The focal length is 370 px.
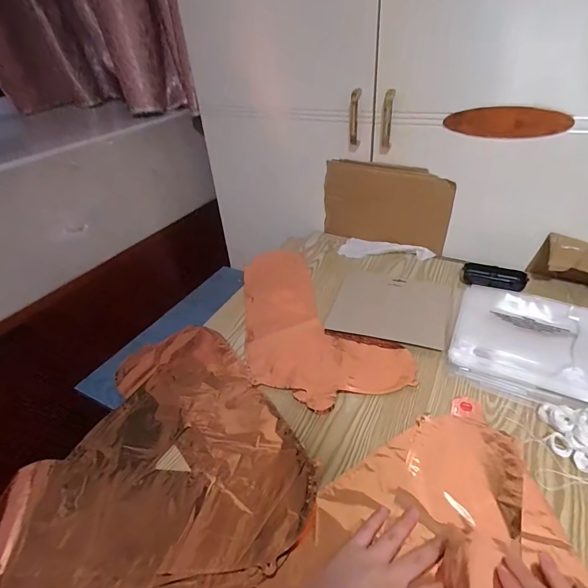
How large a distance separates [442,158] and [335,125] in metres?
0.654

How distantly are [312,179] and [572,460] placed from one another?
112.3cm

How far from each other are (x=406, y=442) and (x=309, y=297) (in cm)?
33.5

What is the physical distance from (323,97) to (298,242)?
24.46 inches

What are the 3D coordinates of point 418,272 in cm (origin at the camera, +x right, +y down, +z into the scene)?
(26.0, -4.4, 77.1)

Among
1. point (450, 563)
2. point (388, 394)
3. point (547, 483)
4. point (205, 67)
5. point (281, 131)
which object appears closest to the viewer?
point (450, 563)

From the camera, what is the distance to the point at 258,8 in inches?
40.92

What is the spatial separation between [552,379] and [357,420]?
0.283 meters

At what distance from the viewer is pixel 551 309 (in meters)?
0.635

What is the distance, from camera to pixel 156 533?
39.5 centimetres

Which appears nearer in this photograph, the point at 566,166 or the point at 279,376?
the point at 279,376

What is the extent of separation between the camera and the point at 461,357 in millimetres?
566

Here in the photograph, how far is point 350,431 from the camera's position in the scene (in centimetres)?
48.5

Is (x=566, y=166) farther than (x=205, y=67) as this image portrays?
No

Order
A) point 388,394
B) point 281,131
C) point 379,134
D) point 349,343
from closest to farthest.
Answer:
point 388,394 < point 349,343 < point 379,134 < point 281,131

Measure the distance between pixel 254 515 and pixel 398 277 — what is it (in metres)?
0.517

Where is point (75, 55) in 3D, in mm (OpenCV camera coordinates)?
(-848, -925, 1433)

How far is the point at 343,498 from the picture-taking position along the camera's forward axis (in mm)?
414

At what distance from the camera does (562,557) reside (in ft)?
1.177

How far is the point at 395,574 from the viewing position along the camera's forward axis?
0.342m

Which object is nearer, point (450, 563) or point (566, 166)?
point (450, 563)

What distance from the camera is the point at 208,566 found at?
0.371 meters

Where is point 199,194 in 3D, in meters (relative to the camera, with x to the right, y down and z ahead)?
(-0.327, -0.345, 1.281)
